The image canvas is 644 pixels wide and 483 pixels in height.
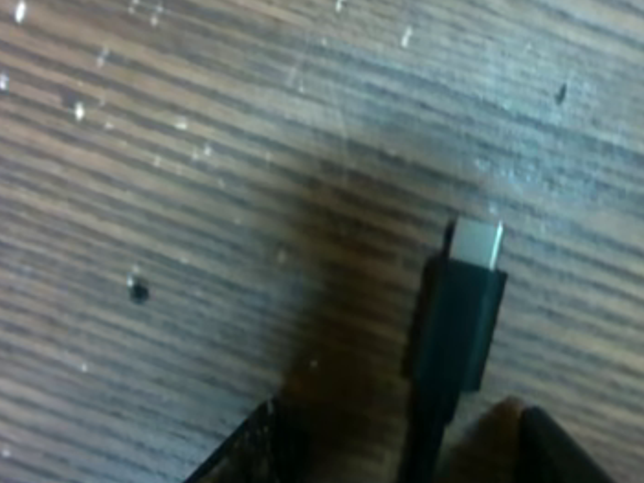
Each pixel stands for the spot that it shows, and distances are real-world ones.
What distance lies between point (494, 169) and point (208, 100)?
0.05 metres

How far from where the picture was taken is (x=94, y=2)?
107 mm

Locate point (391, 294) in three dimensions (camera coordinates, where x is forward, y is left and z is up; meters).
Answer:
(0.102, -0.012, -0.009)

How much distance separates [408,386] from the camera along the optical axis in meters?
0.10

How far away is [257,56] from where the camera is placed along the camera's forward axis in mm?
104

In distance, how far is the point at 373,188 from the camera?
10.2 centimetres

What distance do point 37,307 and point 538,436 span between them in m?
0.08

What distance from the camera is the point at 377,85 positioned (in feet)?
0.33

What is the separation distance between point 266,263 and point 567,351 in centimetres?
5.4

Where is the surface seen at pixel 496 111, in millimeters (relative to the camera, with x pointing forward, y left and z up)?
(99, -30, 23)

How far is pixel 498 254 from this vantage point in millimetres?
97

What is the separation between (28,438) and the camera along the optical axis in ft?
0.36

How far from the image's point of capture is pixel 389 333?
10.2 centimetres

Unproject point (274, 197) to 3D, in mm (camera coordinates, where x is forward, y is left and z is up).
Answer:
(104, 8, 8)

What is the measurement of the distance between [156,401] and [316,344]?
0.093 ft

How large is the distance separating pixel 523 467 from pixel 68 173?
0.288ft

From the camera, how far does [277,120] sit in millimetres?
104

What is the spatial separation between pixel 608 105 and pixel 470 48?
1.03 inches
